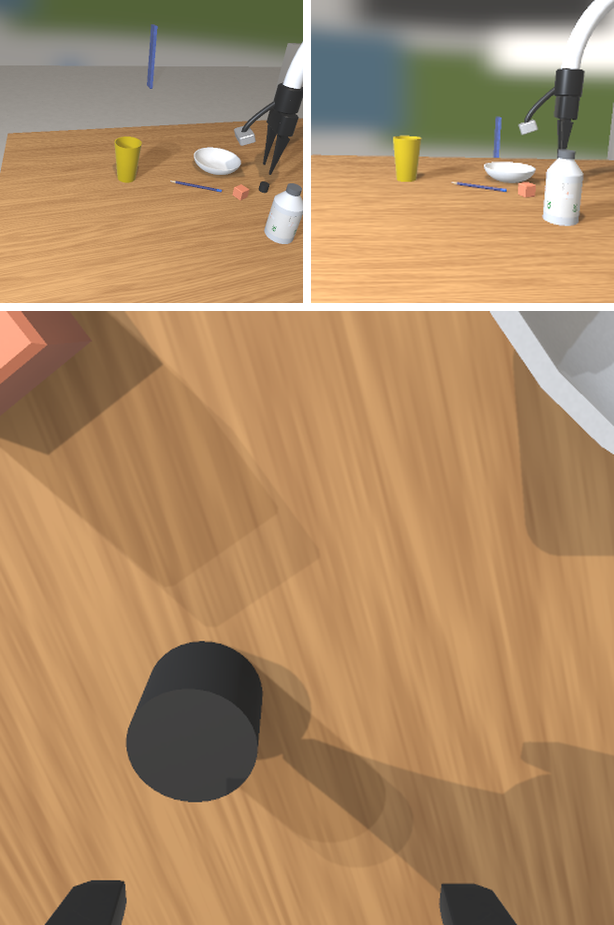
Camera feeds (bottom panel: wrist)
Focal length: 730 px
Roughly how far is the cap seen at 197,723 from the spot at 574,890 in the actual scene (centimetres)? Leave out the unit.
10.9
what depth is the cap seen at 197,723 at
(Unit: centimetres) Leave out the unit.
13.9
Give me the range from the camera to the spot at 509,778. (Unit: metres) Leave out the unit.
0.171
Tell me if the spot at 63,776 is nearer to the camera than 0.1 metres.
nope
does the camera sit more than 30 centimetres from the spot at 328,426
nope
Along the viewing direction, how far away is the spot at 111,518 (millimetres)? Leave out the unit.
147
